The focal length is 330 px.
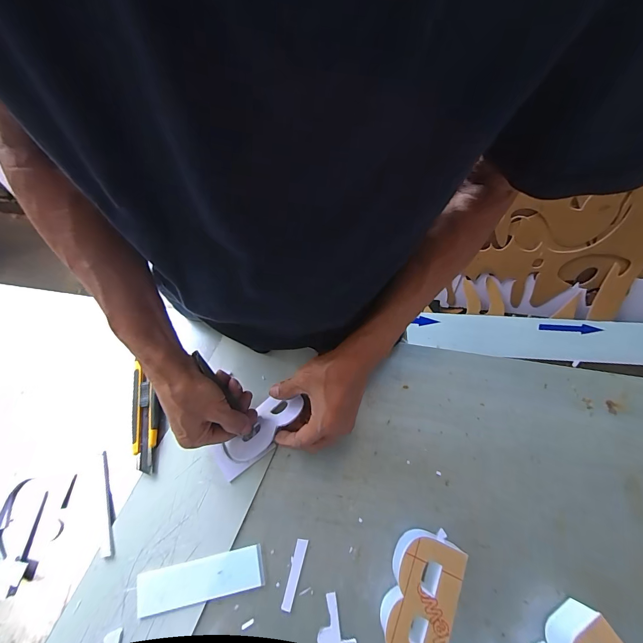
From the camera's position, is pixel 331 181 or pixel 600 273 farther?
pixel 600 273

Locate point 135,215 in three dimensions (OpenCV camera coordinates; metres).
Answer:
(-0.144, -0.082, 0.256)

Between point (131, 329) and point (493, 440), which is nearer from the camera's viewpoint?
point (131, 329)

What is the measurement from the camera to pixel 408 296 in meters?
0.344

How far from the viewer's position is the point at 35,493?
1.335 ft

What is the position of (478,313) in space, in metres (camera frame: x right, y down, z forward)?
(0.592, -0.029, 1.240)

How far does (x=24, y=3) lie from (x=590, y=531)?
639 mm

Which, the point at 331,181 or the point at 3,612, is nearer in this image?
the point at 331,181

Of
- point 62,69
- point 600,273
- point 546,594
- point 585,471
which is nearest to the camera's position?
point 62,69

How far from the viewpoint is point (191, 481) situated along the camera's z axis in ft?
1.319

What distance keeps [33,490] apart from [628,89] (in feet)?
2.194

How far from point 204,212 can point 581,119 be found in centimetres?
24.9

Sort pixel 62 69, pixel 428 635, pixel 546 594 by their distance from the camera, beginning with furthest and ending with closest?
1. pixel 546 594
2. pixel 428 635
3. pixel 62 69

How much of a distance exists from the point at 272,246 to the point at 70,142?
0.468 feet

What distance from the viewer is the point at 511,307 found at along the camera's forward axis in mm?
1254

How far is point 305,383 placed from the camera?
1.196 ft

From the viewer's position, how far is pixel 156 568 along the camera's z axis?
36.9 centimetres

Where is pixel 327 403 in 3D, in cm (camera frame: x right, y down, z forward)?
(0.7, 8.6, 34.5)

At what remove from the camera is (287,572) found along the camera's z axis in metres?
0.368

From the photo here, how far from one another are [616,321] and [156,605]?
153.9 centimetres

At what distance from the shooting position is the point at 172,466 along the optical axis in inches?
16.13

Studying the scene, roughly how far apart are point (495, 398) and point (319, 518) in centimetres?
27.1

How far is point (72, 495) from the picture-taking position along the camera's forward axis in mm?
408
